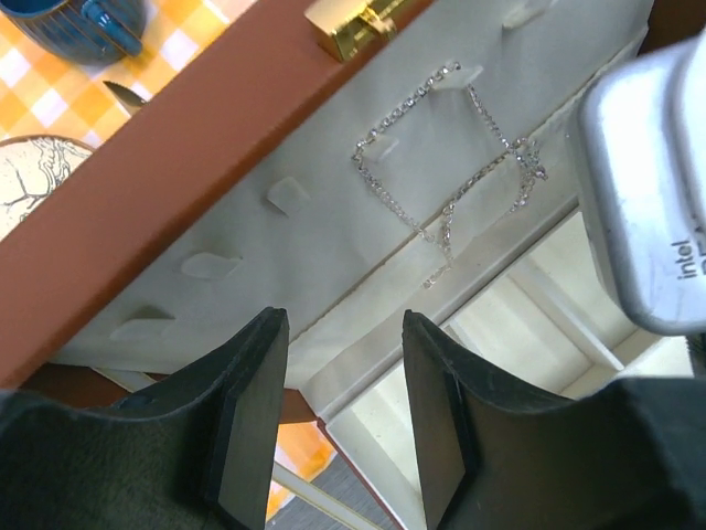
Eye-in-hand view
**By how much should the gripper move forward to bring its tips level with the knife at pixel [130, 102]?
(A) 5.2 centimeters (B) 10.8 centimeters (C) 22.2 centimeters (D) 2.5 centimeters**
C

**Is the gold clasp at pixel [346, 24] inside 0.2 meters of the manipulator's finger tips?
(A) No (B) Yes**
B

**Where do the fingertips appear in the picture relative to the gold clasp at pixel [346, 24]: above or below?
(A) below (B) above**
A

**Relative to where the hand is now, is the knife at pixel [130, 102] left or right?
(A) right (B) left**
B

